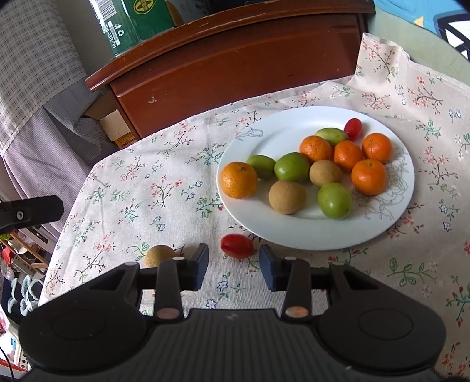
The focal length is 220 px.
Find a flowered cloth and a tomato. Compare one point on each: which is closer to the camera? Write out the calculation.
Flowered cloth: pixel (150, 194), depth: about 27.1 cm
Tomato: pixel (237, 246), depth: about 16.6 cm
Compare the depths: 16.6 < 27.1
Answer: tomato
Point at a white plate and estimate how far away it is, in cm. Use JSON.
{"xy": [278, 134], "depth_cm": 25.8}
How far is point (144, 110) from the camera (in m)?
0.339
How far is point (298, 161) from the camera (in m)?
0.184
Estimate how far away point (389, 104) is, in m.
0.243
